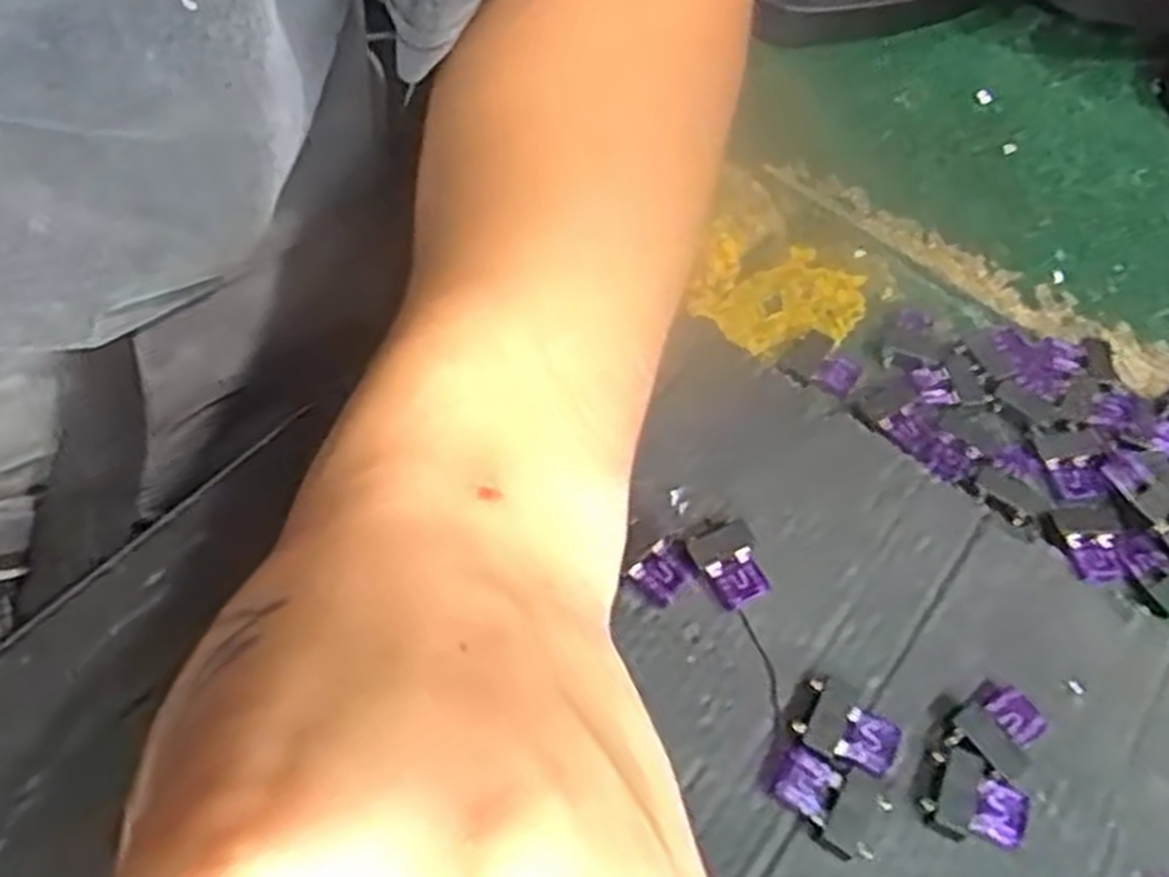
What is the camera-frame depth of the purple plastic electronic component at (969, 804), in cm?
20.4
